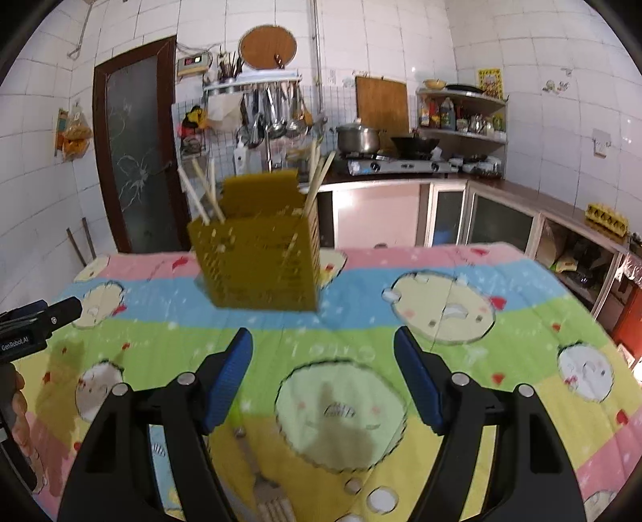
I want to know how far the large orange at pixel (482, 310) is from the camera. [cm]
no large orange visible
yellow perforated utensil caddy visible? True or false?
true
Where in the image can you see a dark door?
(136, 140)
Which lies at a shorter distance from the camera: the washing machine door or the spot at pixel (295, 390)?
not in the image
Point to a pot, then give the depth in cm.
(356, 138), 120 cm
